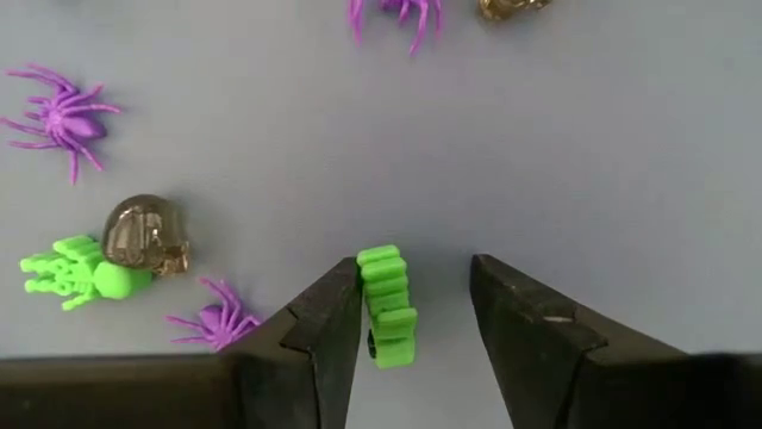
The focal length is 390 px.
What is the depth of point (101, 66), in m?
0.106
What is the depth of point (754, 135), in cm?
9.2
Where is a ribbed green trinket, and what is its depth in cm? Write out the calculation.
Pixel: (387, 303)
Edge pixels: (381, 246), (398, 366)
Span in pixels = sqrt((398 - 381)^2 + (366 - 246)^2) = 121 px
Physical span ≈ 3.3 cm
Depth = focal length * physical span / span in pixels = 390 * 3.3 / 121 = 10.6 cm
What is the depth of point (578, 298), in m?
0.103
